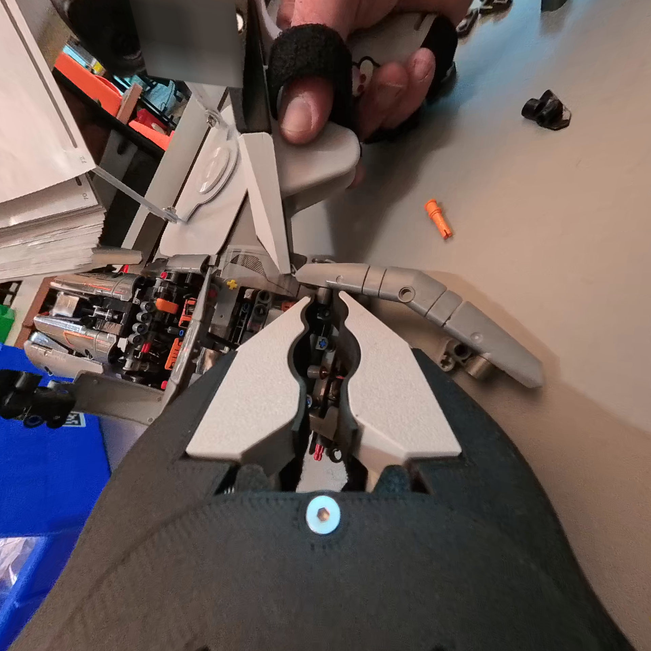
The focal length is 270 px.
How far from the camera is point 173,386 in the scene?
0.133m

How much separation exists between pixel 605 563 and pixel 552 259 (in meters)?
0.109

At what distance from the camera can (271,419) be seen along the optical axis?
71 millimetres

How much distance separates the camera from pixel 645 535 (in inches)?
3.28

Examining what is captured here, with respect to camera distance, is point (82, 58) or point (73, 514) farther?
point (82, 58)

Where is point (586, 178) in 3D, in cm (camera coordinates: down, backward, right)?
(-6.4, -11.9, 11.4)

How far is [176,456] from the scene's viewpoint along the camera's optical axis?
0.206 feet

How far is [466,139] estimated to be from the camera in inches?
6.21

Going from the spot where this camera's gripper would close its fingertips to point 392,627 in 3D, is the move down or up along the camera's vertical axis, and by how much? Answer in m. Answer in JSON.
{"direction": "down", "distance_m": 0.057}

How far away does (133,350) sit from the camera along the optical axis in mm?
176

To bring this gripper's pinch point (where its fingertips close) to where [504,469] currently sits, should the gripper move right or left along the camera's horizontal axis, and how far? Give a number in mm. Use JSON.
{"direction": "right", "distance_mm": 39}

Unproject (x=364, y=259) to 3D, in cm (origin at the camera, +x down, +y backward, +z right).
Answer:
(-4.3, -17.6, 2.5)

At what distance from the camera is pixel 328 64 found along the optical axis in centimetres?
11.4

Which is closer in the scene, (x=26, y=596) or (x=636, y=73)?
(x=636, y=73)

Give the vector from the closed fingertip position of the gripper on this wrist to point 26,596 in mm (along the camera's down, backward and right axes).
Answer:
(224, -59, -231)

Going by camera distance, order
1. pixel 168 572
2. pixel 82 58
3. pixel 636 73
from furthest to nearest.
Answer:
1. pixel 82 58
2. pixel 636 73
3. pixel 168 572

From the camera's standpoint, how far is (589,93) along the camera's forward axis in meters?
0.128

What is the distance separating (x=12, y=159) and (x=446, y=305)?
0.788 ft

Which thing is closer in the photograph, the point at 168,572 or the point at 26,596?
the point at 168,572

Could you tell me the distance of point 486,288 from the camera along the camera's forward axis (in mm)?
130

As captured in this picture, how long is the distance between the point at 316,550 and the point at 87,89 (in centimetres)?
191.6

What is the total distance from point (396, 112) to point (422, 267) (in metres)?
0.093

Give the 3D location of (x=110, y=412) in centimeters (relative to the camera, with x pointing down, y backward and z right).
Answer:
(4.5, -14.2, -11.2)

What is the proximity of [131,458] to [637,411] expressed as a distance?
5.97 inches

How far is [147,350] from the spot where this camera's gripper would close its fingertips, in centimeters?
11.9

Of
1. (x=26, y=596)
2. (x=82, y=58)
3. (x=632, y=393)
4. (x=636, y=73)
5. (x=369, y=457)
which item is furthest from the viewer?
(x=82, y=58)

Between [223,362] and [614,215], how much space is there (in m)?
0.161
